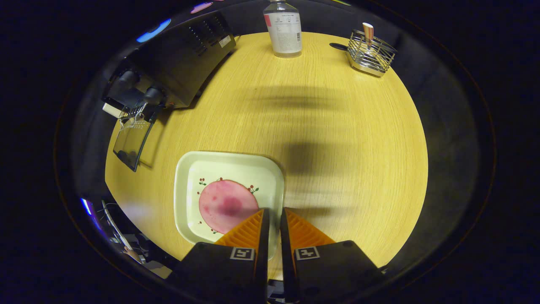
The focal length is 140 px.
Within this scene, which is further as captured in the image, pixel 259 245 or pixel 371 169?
pixel 371 169

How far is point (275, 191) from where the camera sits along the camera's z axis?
15.3 cm

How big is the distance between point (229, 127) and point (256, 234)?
15.6 centimetres

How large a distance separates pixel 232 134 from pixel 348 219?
19.3 cm

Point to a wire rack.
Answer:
(134, 115)

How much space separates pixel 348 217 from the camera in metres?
0.129

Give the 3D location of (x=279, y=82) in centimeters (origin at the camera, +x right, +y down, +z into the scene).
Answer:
(0.7, -12.9, 18.1)

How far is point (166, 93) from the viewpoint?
5.53 inches

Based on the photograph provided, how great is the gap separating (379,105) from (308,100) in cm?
11.3

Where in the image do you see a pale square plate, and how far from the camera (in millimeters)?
(190, 190), 172 millimeters

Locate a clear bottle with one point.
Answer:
[284, 29]

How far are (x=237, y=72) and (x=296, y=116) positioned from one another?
0.163 meters

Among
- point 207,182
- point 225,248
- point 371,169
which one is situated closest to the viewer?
point 225,248

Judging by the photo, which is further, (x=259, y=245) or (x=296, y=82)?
(x=296, y=82)

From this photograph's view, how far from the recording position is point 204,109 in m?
0.202

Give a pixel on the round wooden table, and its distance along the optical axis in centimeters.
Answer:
(337,148), 14.7 centimeters

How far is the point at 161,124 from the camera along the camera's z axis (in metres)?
0.221

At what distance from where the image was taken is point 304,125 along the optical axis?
6.33 inches

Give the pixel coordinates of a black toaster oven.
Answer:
(181, 58)

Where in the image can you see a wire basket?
(371, 52)

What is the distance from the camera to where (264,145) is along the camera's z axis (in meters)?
0.167

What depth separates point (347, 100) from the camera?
15.5 cm

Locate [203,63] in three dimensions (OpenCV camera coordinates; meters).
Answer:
(-0.130, -0.199, 0.169)
